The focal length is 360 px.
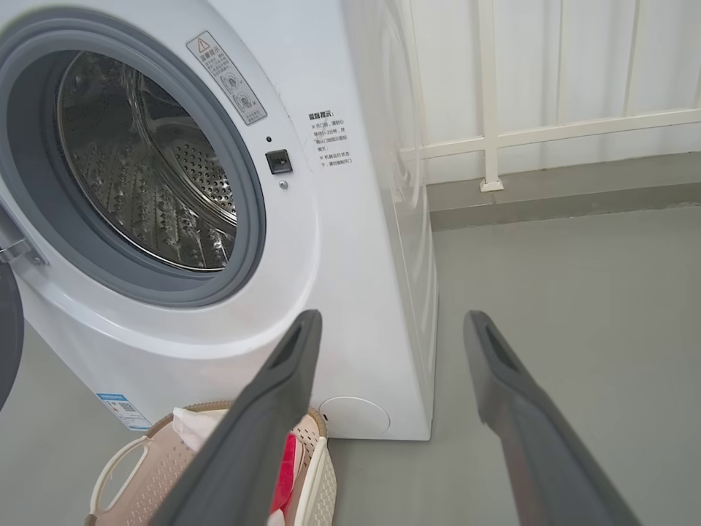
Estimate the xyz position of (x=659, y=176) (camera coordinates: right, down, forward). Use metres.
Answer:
(0.928, -0.265, 1.008)

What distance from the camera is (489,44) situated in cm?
102.4

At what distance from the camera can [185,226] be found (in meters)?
0.80

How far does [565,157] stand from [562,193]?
0.22 m

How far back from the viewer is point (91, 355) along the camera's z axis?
597 mm

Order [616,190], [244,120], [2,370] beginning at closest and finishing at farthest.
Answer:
[244,120], [2,370], [616,190]

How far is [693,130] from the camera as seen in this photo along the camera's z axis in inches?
41.50

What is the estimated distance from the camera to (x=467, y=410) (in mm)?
591

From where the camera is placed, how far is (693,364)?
1.771 feet

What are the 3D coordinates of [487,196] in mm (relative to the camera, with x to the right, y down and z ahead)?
(452, -220, 1171)

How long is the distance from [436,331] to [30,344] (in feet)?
4.30

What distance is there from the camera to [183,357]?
53.9 cm

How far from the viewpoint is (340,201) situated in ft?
1.17

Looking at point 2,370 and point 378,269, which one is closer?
point 378,269

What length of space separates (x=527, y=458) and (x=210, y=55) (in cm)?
38.2

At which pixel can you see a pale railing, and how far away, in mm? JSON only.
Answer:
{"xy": [607, 121], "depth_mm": 1051}

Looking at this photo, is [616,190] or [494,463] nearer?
[494,463]

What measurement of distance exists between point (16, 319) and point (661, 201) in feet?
4.80
